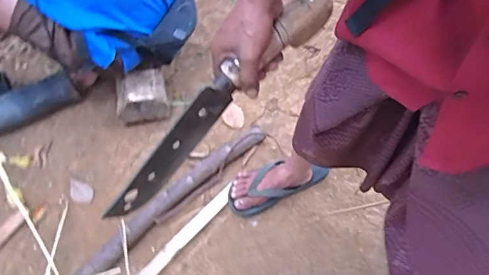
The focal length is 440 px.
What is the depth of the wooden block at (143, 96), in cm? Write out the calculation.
Opposite edges: (143, 70), (143, 123)
True span: about 14.3 cm
Span in pixels = 123 - 70 = 53 px
Distance from the camera = focal length * true span / span in pixels = 440 * 14.3 / 53 = 118.7 cm
